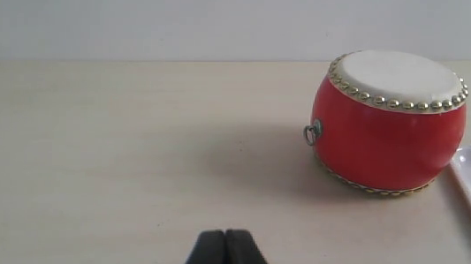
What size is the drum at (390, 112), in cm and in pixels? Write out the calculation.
Actual span: about 13.7 cm
Opposite edges: (362, 188), (412, 54)
Apparent span = sqrt((412 - 362)^2 + (188 - 54)^2) = 143 px
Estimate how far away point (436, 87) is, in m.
0.36
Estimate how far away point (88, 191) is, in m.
0.40
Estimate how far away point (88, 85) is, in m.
0.58
